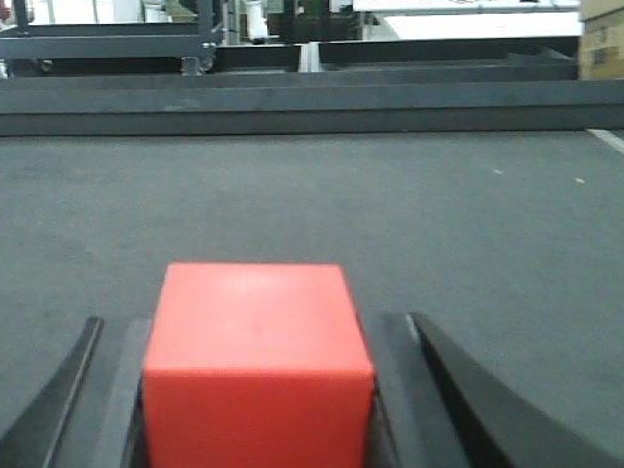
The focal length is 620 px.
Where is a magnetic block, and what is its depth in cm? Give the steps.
Location: (260, 368)
Edge pixels: (144, 387), (372, 387)
Span in the image = 372 - 144 = 228 px
Actual span ≈ 3.2 cm
Depth = focal length * actual span / span in the image = 620 * 3.2 / 228 = 8.7 cm
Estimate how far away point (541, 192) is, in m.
0.76
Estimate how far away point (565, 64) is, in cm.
118.1
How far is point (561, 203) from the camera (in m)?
0.73
